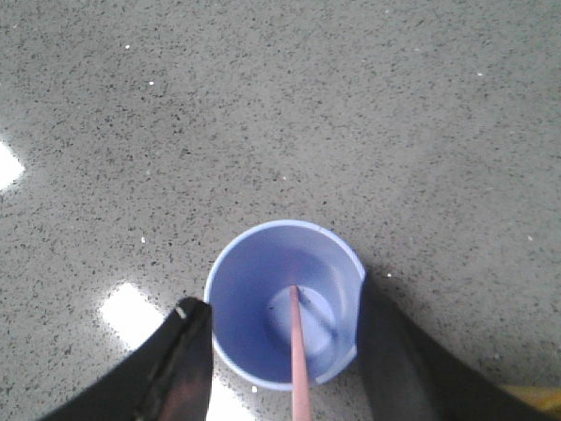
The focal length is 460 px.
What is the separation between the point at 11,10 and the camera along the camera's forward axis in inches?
17.00

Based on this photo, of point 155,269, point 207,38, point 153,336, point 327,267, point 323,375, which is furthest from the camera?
point 207,38

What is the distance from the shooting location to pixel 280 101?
0.376 metres

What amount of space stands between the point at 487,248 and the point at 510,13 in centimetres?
20.4

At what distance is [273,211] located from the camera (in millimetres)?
345

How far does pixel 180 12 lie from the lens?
0.415 metres

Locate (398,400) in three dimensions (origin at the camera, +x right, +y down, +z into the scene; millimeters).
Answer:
(18, 29, 73)

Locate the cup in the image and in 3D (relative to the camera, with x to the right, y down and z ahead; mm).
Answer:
(248, 326), at (-19, 68, 273)

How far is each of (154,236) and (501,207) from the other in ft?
0.823

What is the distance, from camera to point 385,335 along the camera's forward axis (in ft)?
0.304

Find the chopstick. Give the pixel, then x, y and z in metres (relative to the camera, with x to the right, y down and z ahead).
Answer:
[296,354], at (0.008, 0.066, 0.216)

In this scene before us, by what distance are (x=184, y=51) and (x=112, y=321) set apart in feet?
0.757

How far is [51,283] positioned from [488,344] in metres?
0.305

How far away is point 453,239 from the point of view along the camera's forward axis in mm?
328

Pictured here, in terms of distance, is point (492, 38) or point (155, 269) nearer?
point (155, 269)

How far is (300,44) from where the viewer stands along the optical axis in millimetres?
393

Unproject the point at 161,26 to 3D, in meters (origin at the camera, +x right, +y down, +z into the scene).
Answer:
(-0.106, -0.164, 0.411)

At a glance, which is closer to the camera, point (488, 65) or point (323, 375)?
point (323, 375)

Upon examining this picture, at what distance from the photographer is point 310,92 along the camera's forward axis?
0.376 metres
